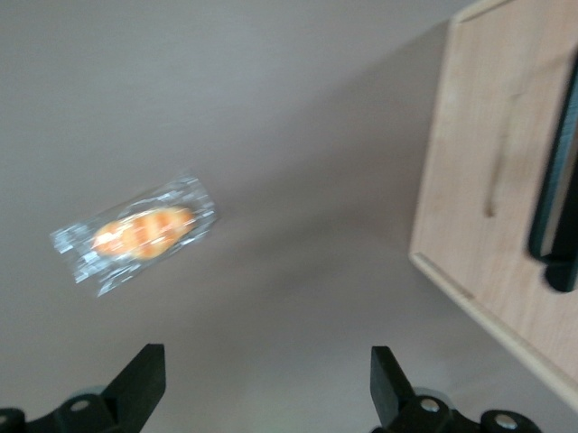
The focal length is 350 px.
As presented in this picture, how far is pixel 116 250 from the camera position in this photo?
441 millimetres

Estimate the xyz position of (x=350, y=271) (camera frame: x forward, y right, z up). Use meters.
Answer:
(0.516, 0.087, -0.074)

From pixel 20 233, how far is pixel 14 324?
0.131m

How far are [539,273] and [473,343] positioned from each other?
322 mm

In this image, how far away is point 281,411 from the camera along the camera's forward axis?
0.563m

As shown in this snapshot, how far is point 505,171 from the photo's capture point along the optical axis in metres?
0.344

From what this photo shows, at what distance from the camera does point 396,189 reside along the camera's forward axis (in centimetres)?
49.4

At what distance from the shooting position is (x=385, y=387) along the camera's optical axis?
121 mm

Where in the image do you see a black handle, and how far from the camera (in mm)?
(554, 179), 247 mm

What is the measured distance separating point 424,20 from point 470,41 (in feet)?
0.213

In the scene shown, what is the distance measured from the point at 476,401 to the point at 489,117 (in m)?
0.494

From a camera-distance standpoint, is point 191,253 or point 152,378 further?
point 191,253

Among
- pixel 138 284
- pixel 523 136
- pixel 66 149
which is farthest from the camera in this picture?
pixel 138 284

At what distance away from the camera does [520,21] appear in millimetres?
333

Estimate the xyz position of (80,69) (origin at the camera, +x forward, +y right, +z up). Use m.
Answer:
(0.406, -0.246, 0.178)

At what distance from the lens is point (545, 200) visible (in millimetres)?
253

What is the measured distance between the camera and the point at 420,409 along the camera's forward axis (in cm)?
10.0

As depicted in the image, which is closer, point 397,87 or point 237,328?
point 397,87
